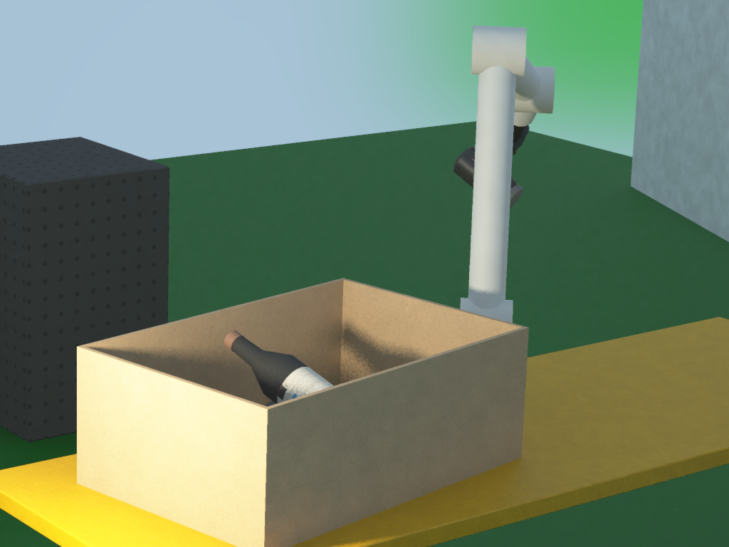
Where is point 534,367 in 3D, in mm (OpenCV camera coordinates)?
(314, 174, 3895)

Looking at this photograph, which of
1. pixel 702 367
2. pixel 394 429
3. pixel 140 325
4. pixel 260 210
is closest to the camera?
pixel 394 429

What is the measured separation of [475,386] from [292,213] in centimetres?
445.2

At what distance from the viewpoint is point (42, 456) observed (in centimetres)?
513.8

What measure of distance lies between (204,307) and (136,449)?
3336mm

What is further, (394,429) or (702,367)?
(702,367)

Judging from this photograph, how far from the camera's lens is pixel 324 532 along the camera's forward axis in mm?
3075

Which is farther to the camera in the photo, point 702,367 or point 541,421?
point 702,367

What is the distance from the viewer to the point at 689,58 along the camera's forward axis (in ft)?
25.508

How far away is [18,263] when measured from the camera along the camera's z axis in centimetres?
514.1

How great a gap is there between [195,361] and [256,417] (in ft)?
1.465

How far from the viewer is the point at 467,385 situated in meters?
3.270

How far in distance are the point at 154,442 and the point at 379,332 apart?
0.598 m

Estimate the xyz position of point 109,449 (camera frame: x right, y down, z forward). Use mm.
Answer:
(-383, 265, 3170)

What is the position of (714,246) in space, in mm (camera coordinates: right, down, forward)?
(1236, -97, 7444)

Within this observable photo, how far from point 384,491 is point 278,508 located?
23.2 centimetres

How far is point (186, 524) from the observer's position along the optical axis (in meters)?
3.083

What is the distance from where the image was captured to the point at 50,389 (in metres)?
5.230

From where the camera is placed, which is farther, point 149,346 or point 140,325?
point 140,325

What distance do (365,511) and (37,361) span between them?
7.238ft

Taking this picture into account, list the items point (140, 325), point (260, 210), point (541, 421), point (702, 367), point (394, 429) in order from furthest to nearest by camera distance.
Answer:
point (260, 210) > point (140, 325) > point (702, 367) > point (541, 421) > point (394, 429)

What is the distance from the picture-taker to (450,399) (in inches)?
127.77

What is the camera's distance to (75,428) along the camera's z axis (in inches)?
208.77
